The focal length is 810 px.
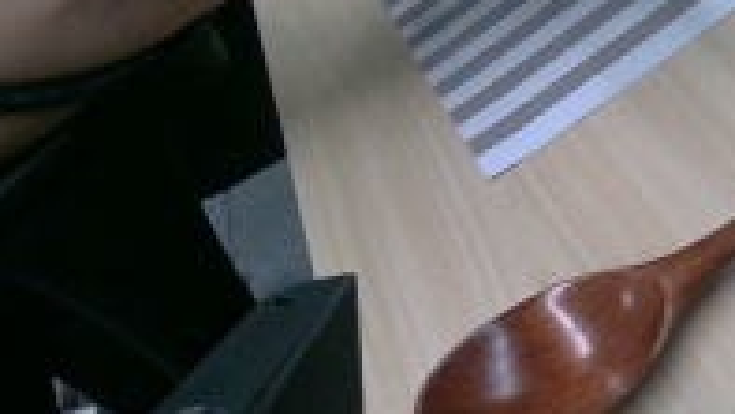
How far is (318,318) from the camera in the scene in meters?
0.091

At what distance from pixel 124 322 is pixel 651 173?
344 millimetres

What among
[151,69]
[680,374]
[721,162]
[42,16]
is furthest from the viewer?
[151,69]

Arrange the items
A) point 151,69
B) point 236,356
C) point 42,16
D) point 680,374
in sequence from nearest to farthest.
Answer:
1. point 236,356
2. point 680,374
3. point 42,16
4. point 151,69

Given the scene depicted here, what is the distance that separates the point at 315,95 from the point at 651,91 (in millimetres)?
170

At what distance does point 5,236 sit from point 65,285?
0.270ft

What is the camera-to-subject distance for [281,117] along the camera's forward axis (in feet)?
1.255

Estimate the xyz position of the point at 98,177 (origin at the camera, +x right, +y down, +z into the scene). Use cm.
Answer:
(-11.9, -1.3, 40.7)

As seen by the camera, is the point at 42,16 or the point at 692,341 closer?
the point at 692,341

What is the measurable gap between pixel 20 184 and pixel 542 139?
234mm

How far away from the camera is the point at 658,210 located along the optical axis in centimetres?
21.3

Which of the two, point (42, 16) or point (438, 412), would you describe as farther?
point (42, 16)

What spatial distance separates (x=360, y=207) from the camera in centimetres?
30.0

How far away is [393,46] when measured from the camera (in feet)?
1.187

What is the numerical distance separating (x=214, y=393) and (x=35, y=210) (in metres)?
0.340

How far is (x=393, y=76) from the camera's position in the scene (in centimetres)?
34.6

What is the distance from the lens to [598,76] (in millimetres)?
265

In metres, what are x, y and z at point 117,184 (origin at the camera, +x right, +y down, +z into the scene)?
(-0.120, -0.010, 0.440)

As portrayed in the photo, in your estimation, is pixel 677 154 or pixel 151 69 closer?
pixel 677 154

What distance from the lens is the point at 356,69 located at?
370 mm

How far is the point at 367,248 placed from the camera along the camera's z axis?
281 mm

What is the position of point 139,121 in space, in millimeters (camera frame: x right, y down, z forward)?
(-102, -39, 413)

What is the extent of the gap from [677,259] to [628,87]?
85 mm
